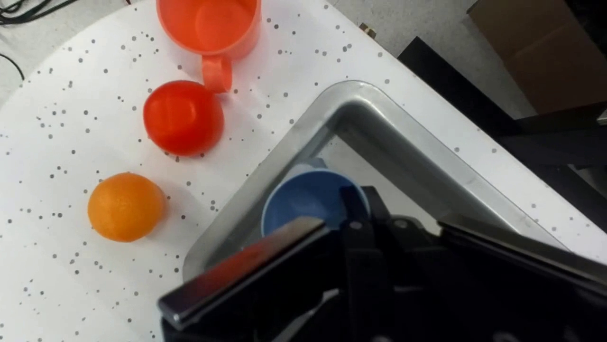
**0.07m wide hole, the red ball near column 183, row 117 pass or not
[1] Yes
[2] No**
[1]

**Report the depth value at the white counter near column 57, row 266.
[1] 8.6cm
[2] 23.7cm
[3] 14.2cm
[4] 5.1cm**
[2]

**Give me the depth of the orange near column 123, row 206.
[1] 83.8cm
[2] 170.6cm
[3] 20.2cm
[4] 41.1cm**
[3]

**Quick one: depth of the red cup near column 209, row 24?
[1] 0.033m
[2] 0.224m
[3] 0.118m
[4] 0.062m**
[2]

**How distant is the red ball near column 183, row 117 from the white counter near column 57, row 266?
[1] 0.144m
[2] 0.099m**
[1]

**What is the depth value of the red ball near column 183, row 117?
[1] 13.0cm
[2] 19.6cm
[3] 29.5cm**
[2]

